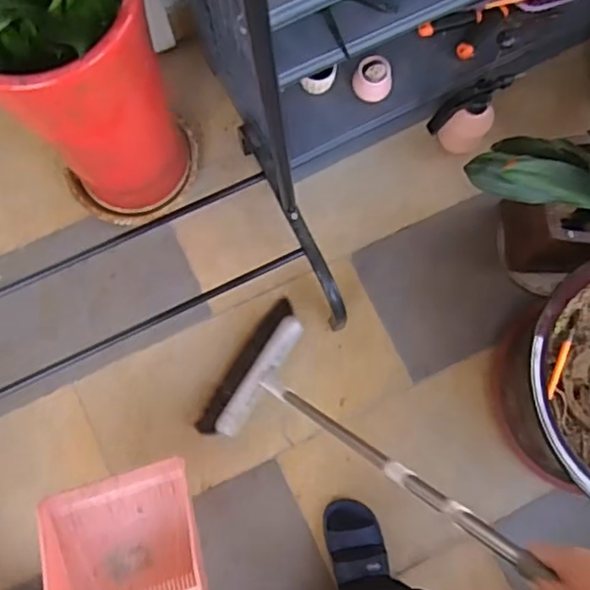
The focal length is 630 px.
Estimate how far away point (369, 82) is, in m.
1.16
